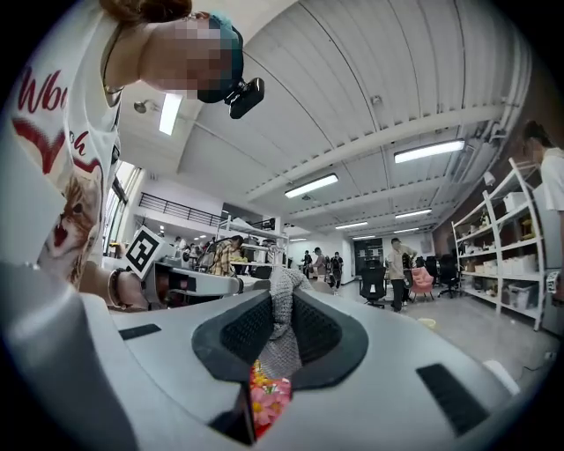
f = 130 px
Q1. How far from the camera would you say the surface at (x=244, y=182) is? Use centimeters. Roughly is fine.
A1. 323 centimeters.

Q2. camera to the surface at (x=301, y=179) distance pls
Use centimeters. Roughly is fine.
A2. 303 centimeters.

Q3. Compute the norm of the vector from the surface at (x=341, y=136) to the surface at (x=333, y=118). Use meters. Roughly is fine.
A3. 0.36 meters.

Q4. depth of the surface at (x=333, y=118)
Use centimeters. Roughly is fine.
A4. 151 centimeters.

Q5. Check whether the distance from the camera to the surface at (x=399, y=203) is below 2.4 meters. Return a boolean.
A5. False

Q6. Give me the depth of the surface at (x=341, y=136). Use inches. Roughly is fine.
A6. 70 inches.

